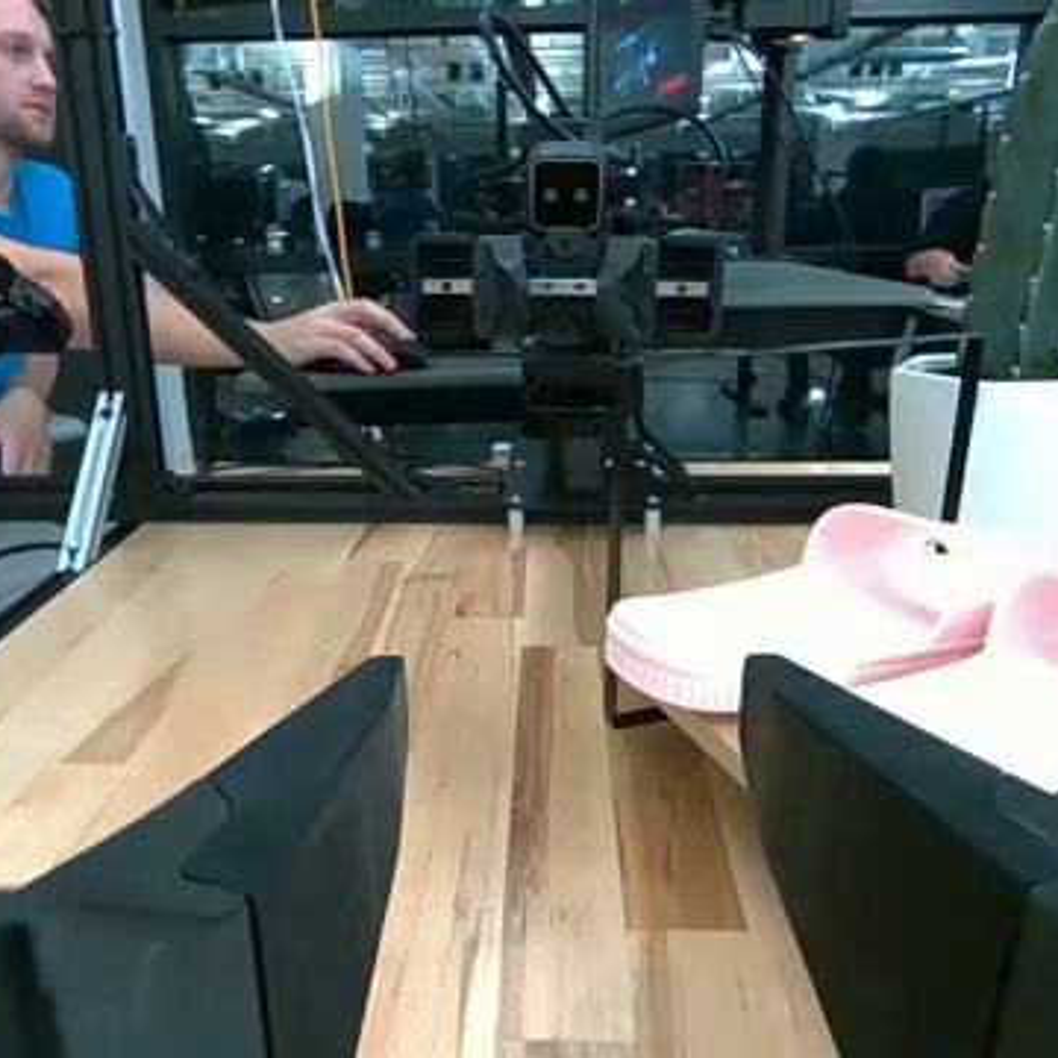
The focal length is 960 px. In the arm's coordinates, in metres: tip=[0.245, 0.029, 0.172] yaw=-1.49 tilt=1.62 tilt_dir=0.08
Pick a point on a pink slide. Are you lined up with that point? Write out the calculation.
Pink slide: pixel (874, 612)
Where the gripper would land if lowered vertically: below the image
Offset right in the image ≈ 0.158 m
Offset up in the image ≈ 0.296 m
Image right, in the arm's axes = (cos(yaw), sin(yaw)) = (cos(-1.49), sin(-1.49)) = (0.081, -0.997)
Image up, in the arm's axes = (-sin(yaw), cos(yaw)) = (0.997, 0.081)
Move = offset right · image right + offset up · image up = 0.158 · (0.081, -0.997) + 0.296 · (0.997, 0.081) = (0.308, -0.134) m
New position = tip + move = (0.245, 0.029) + (0.308, -0.134) = (0.553, -0.105) m
Distance to move = √(0.308² + (-0.134)²) = 0.336 m
Lined up (within 0.02 m)? 0.336 ≥ 0.02, so no
